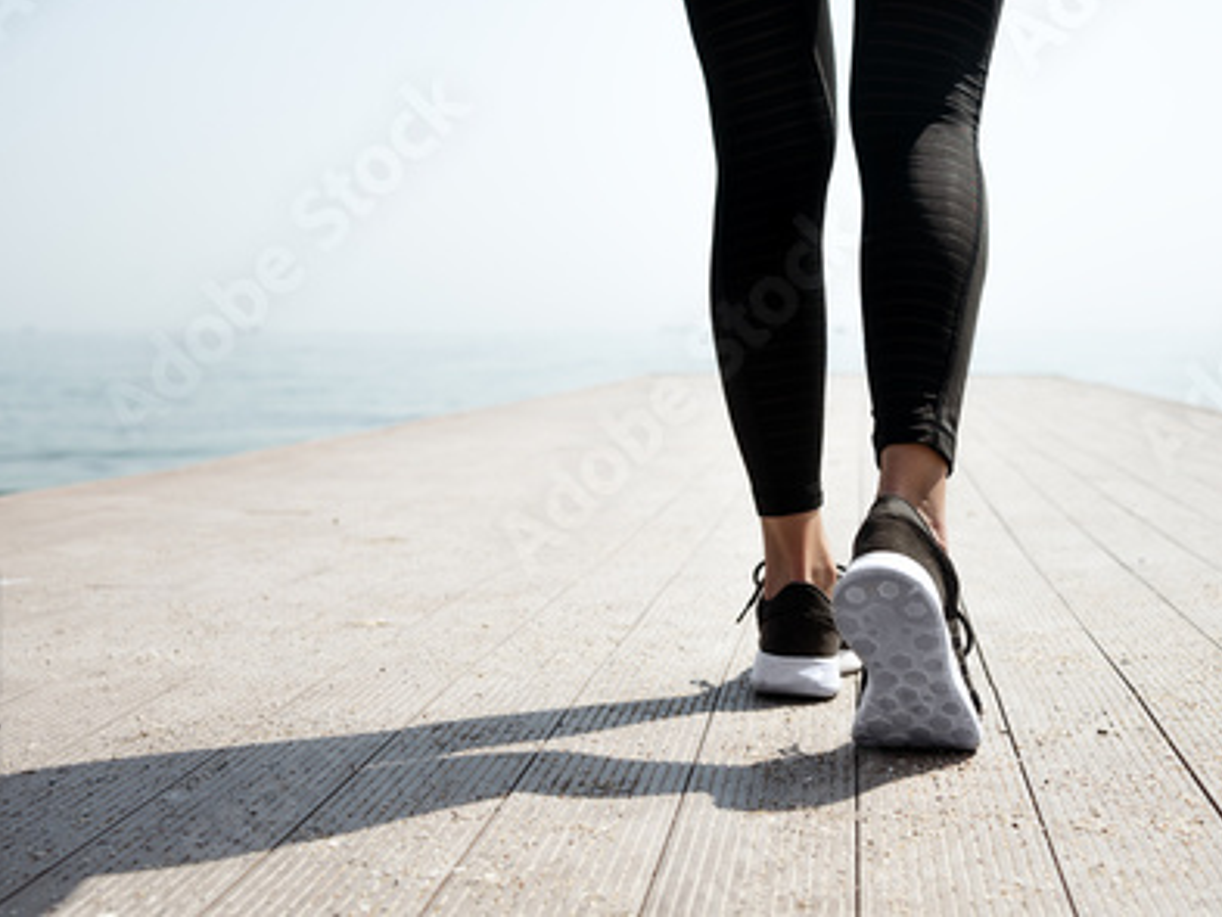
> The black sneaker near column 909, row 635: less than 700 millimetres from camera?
nope
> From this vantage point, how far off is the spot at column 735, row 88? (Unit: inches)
53.1 inches
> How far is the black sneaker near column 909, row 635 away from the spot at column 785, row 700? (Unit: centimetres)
26.8 centimetres
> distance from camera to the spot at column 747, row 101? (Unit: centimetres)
134.5 centimetres
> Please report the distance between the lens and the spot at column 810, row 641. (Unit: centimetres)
142.4 centimetres
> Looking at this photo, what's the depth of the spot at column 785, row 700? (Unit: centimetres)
143.7 centimetres
